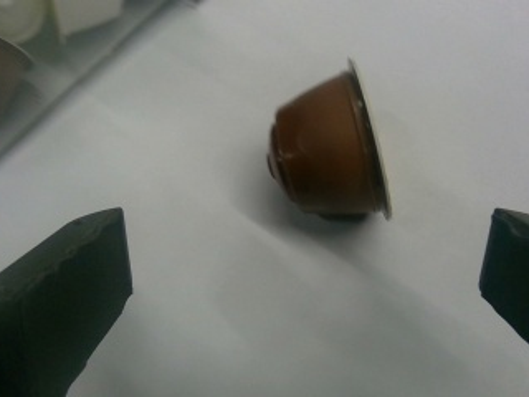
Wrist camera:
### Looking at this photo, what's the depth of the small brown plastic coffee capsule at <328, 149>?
approx. 10.4 centimeters

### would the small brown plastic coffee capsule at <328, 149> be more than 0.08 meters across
no

